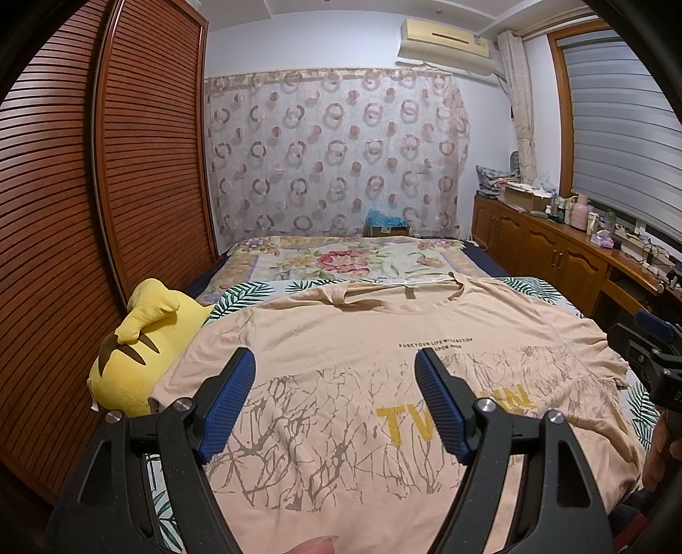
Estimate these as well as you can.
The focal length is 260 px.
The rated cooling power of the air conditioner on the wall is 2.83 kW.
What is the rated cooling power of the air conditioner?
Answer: 2.83 kW
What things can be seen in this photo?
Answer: A T-shirt, a bed, a plush toy, a patterned curtain, an air conditioner, wooden cabinets and a window blind.
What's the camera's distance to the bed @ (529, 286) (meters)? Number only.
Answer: 0.43
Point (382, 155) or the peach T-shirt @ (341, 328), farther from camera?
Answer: point (382, 155)
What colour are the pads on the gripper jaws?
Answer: Blue
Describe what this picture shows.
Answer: A T-shirt is spread out on a bed in a bedroom, with black and blue gripper jaws in the foreground.
